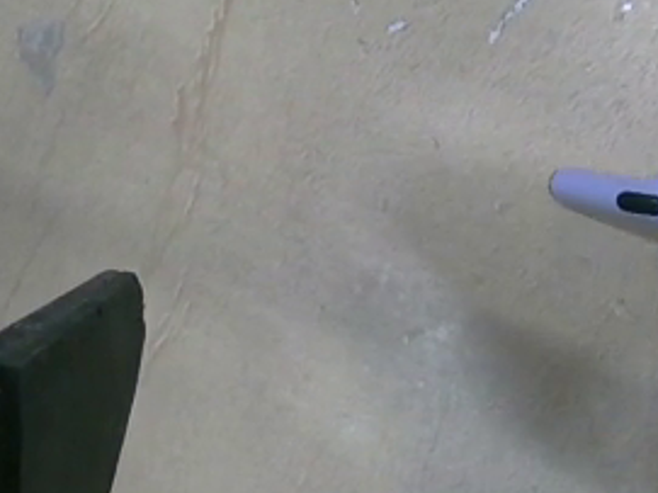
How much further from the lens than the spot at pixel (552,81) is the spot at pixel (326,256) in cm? 3.2 cm
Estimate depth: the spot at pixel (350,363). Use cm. 18.9 cm
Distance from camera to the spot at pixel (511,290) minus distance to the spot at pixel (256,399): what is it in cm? -3.8 cm
